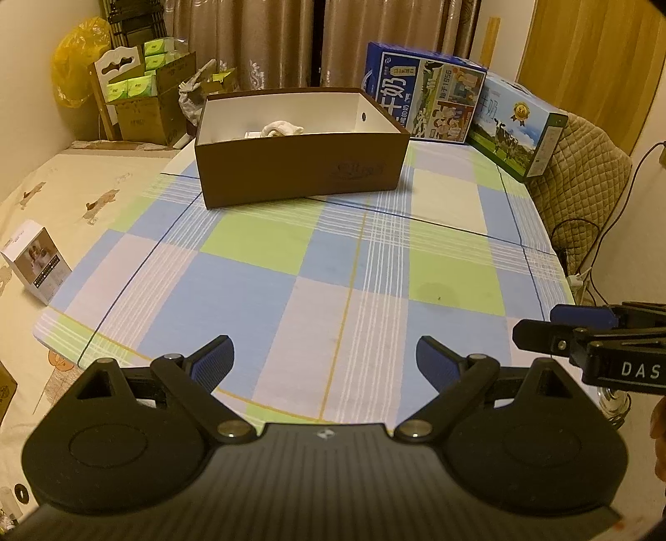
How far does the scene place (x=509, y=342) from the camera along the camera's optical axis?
0.358 metres

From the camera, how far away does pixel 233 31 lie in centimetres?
101.2

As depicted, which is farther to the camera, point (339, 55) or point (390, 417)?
point (339, 55)

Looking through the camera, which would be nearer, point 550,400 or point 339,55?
point 550,400

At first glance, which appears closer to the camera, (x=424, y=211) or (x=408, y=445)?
(x=408, y=445)

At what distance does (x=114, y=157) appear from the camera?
39.82 inches

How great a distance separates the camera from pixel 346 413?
0.291 meters

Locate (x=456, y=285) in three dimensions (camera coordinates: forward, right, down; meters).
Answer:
(0.406, 0.165, 0.005)

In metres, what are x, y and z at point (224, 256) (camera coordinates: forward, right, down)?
(0.394, -0.141, -0.032)

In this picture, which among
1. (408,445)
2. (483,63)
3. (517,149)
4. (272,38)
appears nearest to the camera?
(408,445)

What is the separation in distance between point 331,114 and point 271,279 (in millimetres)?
433

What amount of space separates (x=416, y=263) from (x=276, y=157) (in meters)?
0.244

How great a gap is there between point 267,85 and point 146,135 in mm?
577

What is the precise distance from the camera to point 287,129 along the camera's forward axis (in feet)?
1.737

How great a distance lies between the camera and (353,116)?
63.3 cm

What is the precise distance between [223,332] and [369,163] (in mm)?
335

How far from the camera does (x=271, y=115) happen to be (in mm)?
576

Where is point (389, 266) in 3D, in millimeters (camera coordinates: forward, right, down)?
(419, 74, -20)

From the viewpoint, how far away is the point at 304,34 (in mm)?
1021

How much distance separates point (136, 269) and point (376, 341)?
0.316 m

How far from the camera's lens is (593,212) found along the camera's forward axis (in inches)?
28.67

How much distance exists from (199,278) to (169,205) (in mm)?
173

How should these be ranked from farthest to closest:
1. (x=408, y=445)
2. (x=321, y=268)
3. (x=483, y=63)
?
(x=483, y=63) → (x=321, y=268) → (x=408, y=445)
